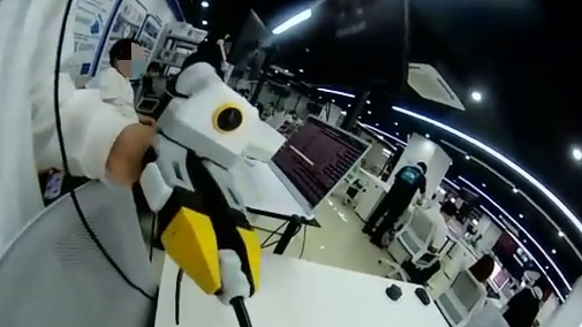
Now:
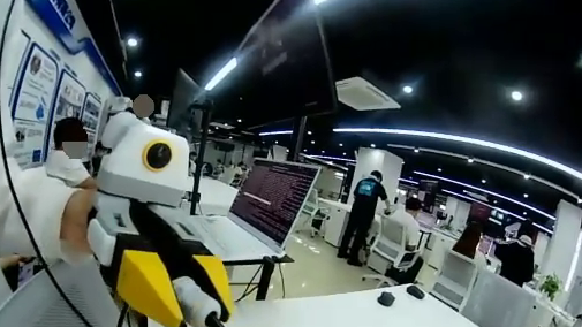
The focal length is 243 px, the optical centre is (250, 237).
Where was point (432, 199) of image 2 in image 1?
[468, 211]
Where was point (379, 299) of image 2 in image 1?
[387, 290]
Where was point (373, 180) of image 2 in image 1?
[418, 170]
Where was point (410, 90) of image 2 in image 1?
[478, 98]
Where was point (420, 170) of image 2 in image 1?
[465, 177]
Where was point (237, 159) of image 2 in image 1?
[290, 107]
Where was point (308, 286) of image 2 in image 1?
[326, 249]
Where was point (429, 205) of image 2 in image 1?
[463, 215]
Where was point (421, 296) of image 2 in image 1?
[426, 302]
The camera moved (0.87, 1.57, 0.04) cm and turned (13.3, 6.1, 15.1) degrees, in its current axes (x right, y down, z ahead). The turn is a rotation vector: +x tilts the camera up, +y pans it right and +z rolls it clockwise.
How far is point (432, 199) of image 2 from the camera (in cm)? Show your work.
Same point in image 1: (468, 211)
Lens distortion: too large to triangulate
Depth by eye ≈ 259.5 cm
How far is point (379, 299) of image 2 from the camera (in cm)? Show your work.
Same point in image 1: (387, 290)
Lens distortion: too large to triangulate
Depth by eye ≈ 77.7 cm
